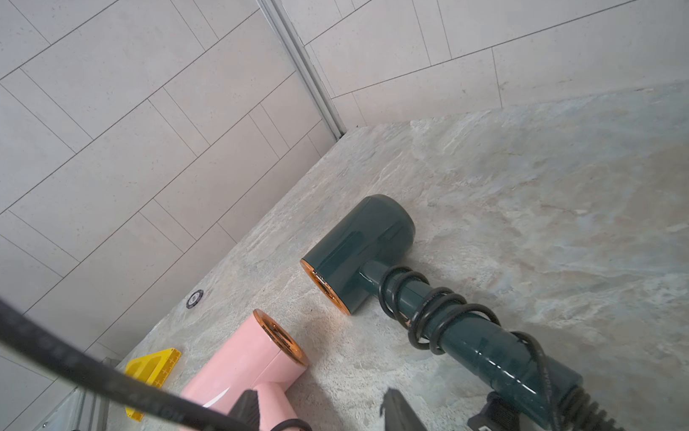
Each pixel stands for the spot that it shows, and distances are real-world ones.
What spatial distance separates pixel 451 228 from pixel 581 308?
0.135m

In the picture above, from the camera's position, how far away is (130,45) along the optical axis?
52.6cm

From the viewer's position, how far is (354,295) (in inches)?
10.94

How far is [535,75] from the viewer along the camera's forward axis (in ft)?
1.373

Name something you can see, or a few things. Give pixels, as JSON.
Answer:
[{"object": "cord", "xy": [36, 339]}]

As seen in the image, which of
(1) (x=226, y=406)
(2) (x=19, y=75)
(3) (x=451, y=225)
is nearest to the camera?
(1) (x=226, y=406)

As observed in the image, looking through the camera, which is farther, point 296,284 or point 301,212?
point 301,212

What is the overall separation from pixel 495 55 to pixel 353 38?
0.268 metres

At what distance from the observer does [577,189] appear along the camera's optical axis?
284mm

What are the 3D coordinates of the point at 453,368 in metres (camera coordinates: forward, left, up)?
(0.221, -0.084, -0.111)

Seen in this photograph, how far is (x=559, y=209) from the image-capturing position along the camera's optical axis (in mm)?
279

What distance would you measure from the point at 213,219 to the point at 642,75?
2.333ft

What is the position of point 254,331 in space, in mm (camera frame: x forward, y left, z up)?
(253, 85, -101)

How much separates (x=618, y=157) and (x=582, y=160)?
24 millimetres

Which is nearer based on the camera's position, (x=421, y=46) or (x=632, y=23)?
(x=632, y=23)

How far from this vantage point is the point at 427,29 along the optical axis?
477 millimetres

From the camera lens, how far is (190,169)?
608 millimetres

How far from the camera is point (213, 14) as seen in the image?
0.602m
